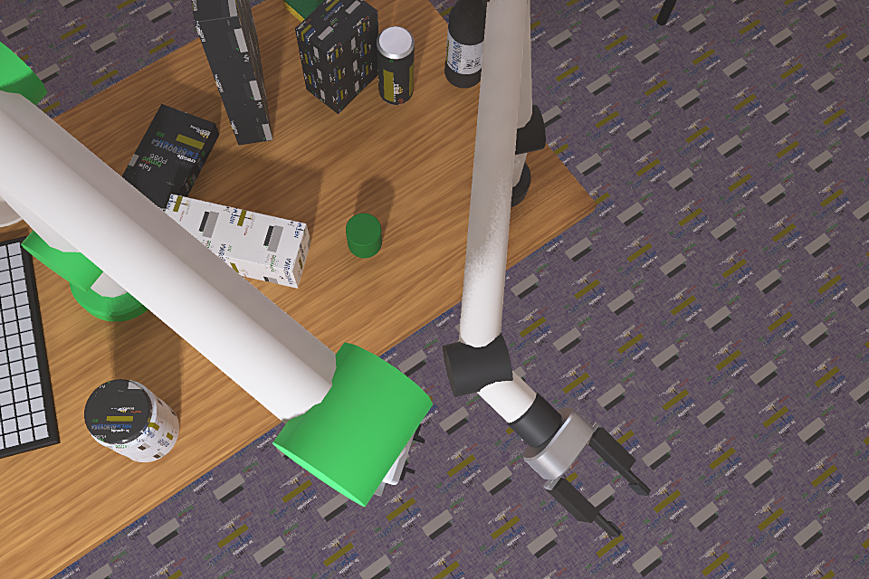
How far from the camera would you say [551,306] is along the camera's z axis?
2.22 meters

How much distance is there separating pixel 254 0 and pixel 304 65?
1.27 meters

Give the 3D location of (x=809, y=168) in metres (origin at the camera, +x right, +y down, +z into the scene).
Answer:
(0.972, -0.313, 2.363)

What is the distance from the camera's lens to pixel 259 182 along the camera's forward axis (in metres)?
1.34

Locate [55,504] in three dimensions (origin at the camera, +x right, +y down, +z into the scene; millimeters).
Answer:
(-491, 279, 1183)

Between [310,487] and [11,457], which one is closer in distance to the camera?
[11,457]

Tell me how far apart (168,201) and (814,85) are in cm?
187.6

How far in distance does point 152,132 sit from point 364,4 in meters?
0.36

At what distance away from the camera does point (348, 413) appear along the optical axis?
0.72m

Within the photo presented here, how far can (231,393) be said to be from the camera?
4.057 feet

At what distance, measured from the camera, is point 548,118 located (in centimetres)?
238.3

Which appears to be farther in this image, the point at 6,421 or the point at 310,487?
the point at 310,487

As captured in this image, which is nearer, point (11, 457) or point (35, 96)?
point (35, 96)

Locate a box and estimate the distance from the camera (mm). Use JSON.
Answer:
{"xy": [339, 51], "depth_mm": 1238}

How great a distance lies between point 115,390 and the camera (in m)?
1.09

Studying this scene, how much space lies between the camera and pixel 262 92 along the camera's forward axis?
4.298ft

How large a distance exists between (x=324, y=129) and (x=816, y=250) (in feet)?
4.79

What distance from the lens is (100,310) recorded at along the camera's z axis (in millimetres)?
1231
